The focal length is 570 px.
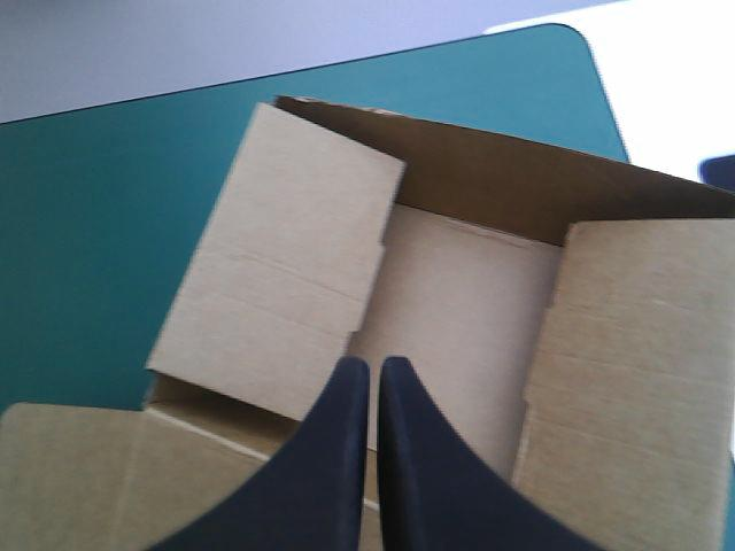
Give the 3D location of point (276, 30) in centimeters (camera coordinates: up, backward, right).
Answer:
(19.7, -51.3, -8.1)

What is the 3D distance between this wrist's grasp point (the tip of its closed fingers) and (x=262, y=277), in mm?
185

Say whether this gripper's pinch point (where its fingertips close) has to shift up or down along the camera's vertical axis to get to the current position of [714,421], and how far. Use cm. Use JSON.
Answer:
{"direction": "down", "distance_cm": 4.2}

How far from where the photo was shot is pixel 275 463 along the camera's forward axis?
79 mm

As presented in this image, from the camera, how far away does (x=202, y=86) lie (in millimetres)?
511

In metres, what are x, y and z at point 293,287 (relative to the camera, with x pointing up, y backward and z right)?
(-0.020, -0.299, -0.039)

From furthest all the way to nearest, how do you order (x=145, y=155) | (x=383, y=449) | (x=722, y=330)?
(x=145, y=155) → (x=722, y=330) → (x=383, y=449)

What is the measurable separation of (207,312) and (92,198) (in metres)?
0.262

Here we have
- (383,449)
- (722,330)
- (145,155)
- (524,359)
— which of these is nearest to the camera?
(383,449)

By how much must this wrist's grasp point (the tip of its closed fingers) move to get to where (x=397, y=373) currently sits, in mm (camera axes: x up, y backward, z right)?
(8, 13, 5)

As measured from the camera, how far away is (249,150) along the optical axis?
0.318 m

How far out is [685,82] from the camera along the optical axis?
45.0cm

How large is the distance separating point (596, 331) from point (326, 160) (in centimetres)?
17.1

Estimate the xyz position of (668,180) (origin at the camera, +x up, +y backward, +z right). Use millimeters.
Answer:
(34, -288, 152)

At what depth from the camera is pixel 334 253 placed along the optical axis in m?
0.310

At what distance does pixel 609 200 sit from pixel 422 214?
0.490ft

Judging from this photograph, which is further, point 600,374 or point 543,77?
point 543,77

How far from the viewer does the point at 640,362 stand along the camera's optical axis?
0.887ft

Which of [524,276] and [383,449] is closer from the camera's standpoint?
[383,449]

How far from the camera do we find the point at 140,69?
52.1 centimetres

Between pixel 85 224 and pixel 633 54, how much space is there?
0.473m

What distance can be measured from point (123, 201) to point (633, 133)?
0.416m

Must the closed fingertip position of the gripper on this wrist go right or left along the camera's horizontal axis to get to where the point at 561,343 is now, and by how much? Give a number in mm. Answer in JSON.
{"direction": "right", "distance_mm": 100}

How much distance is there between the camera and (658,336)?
27.0 cm

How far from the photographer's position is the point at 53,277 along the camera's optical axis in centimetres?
46.6

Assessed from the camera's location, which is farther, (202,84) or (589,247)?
(202,84)

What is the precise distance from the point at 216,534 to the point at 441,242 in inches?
14.76
